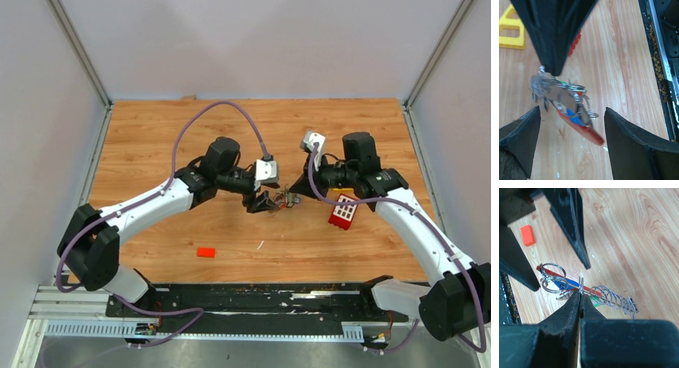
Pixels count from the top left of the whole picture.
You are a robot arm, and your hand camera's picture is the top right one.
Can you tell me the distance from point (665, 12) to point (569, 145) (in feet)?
1.20

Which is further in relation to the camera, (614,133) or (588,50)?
(588,50)

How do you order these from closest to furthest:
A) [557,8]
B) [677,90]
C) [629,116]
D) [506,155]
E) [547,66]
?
[506,155], [557,8], [547,66], [629,116], [677,90]

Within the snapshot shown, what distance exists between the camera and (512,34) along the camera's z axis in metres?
0.38

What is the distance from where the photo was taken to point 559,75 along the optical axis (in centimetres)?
13.7

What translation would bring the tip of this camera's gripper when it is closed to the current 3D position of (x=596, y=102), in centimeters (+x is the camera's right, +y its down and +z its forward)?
(3.1, 0.6, 18.9)

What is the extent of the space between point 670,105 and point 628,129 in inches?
11.42

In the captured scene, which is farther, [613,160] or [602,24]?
[602,24]

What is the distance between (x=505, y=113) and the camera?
32.1cm

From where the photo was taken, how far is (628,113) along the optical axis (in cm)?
33.2

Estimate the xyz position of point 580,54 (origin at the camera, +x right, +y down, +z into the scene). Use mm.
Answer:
(-21, -82, 372)

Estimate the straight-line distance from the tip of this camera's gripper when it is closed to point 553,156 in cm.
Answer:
19.2

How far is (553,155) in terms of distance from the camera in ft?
0.98

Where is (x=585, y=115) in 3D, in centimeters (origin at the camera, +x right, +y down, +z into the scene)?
(-0.3, 1.9, 12.2)

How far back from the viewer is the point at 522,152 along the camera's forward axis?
0.09 metres

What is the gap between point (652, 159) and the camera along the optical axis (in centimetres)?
6.3

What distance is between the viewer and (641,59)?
373 mm

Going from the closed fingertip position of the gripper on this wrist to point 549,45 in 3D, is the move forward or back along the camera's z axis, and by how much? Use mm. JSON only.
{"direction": "back", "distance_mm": 37}

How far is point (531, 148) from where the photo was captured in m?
0.11

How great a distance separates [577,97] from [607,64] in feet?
0.85

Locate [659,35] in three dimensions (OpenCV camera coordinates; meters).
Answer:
(0.164, -0.128, 0.397)

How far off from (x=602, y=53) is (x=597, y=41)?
0.03 m

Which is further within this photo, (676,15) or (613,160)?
(676,15)

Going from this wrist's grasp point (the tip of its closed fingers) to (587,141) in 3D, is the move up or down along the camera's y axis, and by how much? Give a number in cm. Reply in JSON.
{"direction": "down", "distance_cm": 8.0}

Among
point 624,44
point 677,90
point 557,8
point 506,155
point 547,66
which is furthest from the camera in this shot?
point 624,44

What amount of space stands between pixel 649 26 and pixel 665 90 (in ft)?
0.55
